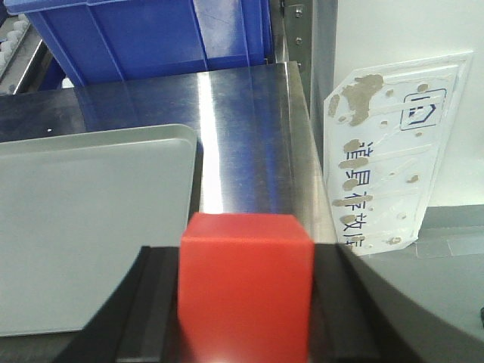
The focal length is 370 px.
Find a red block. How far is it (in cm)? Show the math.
Pixel: (246, 264)
Opposite edges: (178, 287), (311, 289)
Apparent size = √((311 - 178)² + (289 - 287)²) = 133 px
True size ≈ 3.3 cm
Depth = focal length · true size / apparent size = 370 · 3.3 / 133 = 9.2 cm
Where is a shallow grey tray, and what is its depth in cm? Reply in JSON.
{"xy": [86, 198], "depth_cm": 39.7}
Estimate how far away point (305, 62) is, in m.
0.688
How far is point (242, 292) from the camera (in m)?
0.094
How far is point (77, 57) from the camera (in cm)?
56.0
